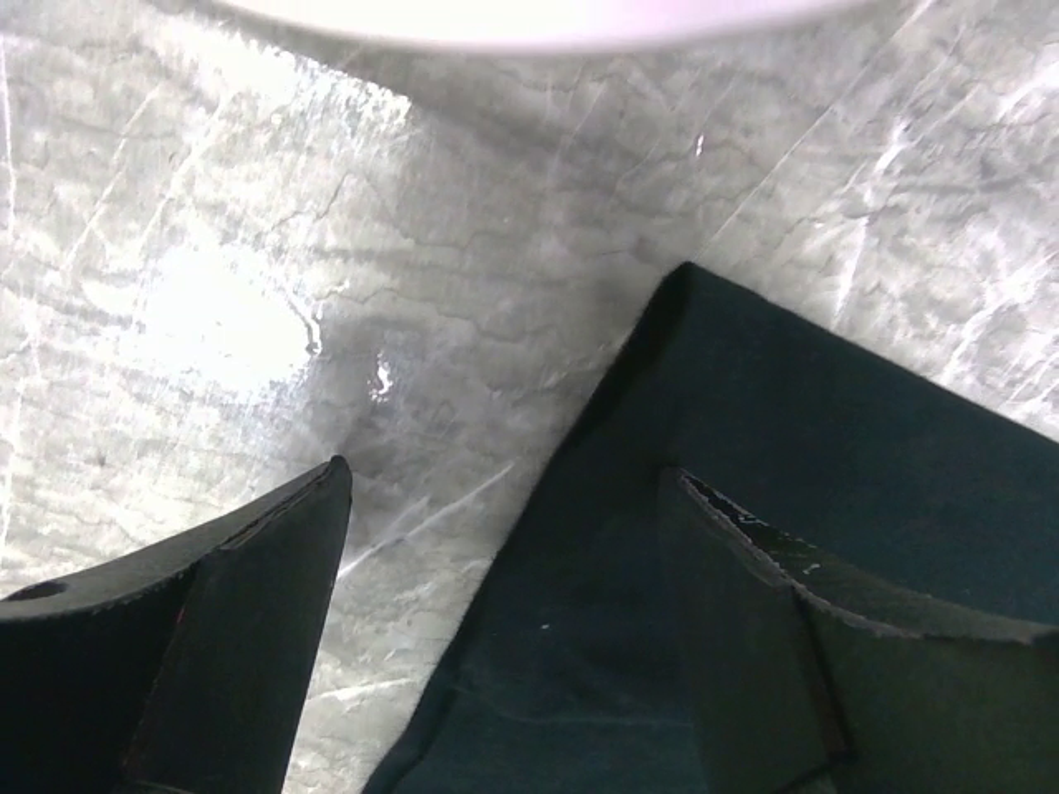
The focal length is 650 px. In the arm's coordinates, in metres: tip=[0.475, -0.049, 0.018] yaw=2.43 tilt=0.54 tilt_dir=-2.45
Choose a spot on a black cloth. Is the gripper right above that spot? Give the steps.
Black cloth: pixel (556, 693)
Going straight down, the gripper lands at: (500, 467)
Gap right in the image: about 0.015 m
Gap up in the image: about -0.071 m
Image right, in the arm's axes = (cos(yaw), sin(yaw)) = (cos(2.43), sin(2.43)) = (-0.757, 0.653)
Image up, in the arm's axes = (-sin(yaw), cos(yaw)) = (-0.653, -0.757)
Move = gap right * image right + gap up * image up = 0.015 * (-0.757, 0.653) + (-0.071) * (-0.653, -0.757) = (0.035, 0.064) m
Goal = tip + move = (0.475, -0.049) + (0.035, 0.064) = (0.510, 0.015) m
Distance to move = sqrt(0.035^2 + 0.064^2) = 0.073 m
Lined up (within 0.02 m)? 0.073 >= 0.02, so no
